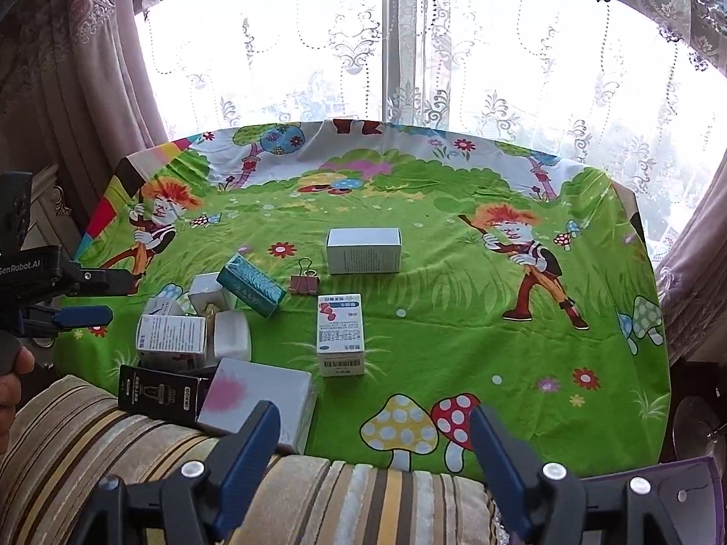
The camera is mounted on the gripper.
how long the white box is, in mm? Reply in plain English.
Based on the photo, the length of the white box is estimated at 85 mm.
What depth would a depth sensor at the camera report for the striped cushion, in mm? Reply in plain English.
In camera coordinates, the striped cushion has a depth of 141 mm.
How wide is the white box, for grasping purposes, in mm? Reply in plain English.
The width of the white box is 54 mm.
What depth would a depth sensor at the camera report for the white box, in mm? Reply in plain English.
Seen from the camera, the white box lies at a depth of 352 mm.
